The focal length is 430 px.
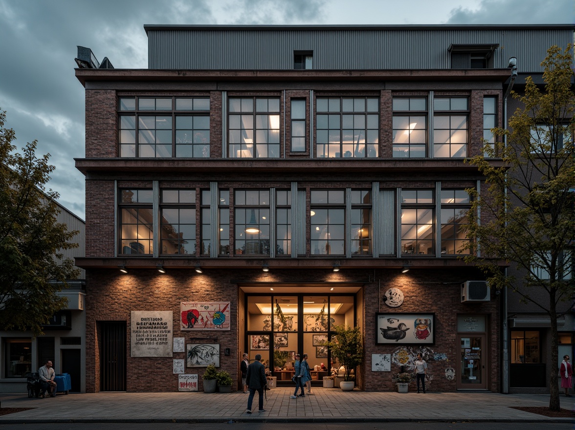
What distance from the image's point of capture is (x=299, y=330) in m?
20.7

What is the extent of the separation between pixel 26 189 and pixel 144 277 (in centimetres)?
597

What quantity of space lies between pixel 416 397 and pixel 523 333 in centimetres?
628

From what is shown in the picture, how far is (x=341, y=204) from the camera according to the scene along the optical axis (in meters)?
19.4

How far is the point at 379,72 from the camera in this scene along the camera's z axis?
63.3 feet

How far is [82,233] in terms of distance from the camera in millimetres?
26078

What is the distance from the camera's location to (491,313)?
18.8 metres

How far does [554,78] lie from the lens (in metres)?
14.6

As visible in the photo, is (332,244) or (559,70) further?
(332,244)

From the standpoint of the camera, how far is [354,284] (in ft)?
63.6

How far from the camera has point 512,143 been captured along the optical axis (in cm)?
1886

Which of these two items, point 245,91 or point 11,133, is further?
point 245,91

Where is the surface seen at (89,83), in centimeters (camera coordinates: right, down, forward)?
(-899, -599, 1964)

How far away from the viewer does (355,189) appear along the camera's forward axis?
19516 millimetres

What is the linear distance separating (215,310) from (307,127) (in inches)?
359

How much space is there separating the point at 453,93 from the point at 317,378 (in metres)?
14.7

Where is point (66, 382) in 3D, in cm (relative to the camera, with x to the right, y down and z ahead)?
(-925, 704, 1809)

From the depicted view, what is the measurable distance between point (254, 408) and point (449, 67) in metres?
17.8

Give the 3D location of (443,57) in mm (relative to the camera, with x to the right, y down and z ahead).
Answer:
(7689, -7762, 21328)

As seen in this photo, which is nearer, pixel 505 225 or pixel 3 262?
pixel 3 262

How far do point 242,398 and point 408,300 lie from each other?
8.12 metres
